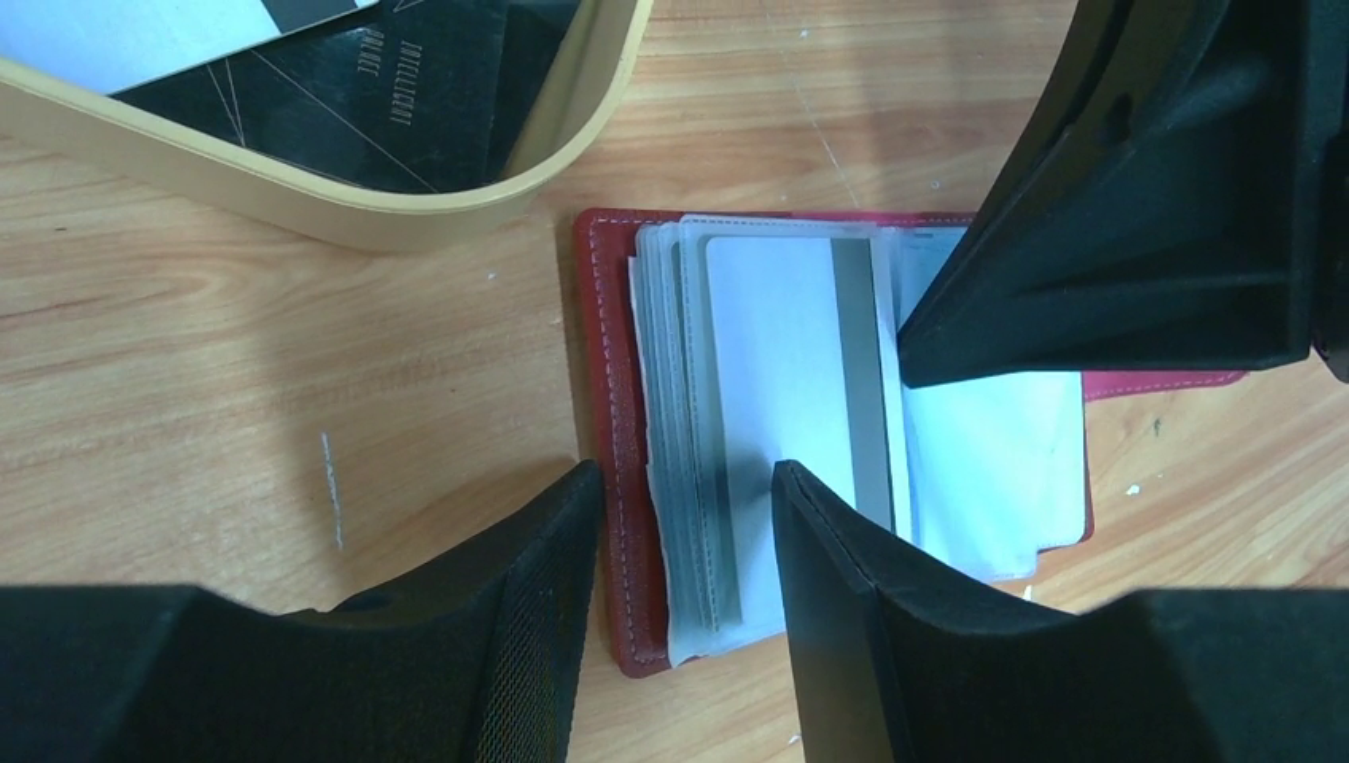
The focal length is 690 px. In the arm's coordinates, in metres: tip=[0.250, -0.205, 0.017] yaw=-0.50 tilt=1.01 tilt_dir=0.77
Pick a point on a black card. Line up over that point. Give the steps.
Black card: pixel (358, 99)
Going straight down, the gripper lands at: (679, 473)
Error right in the image ≈ -0.067 m
Error up in the image ≈ 0.064 m
Image right, in the arm's axes = (cos(yaw), sin(yaw)) = (cos(-0.50), sin(-0.50)) = (0.878, -0.479)
Image up, in the arm's axes = (-sin(yaw), cos(yaw)) = (0.479, 0.878)
Move = error right * image right + error up * image up = -0.067 * (0.878, -0.479) + 0.064 * (0.479, 0.878) = (-0.028, 0.088) m
New position = tip + move = (0.250, -0.205) + (-0.028, 0.088) = (0.222, -0.117) m
Length of the move = sqrt((-0.028)^2 + 0.088^2) = 0.092 m
Lined up before moving (within 0.02 m)? 0.092 >= 0.02, so no
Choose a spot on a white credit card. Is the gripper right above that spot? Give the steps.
White credit card: pixel (105, 43)
Going straight down, the gripper lands at: (679, 473)
Error right in the image ≈ -0.100 m
Error up in the image ≈ 0.065 m
Image right, in the arm's axes = (cos(yaw), sin(yaw)) = (cos(-0.50), sin(-0.50)) = (0.878, -0.479)
Image up, in the arm's axes = (-sin(yaw), cos(yaw)) = (0.479, 0.878)
Move = error right * image right + error up * image up = -0.100 * (0.878, -0.479) + 0.065 * (0.479, 0.878) = (-0.057, 0.105) m
New position = tip + move = (0.250, -0.205) + (-0.057, 0.105) = (0.193, -0.100) m
Length of the move = sqrt((-0.057)^2 + 0.105^2) = 0.119 m
Lined up (within 0.02 m)? 0.119 >= 0.02, so no
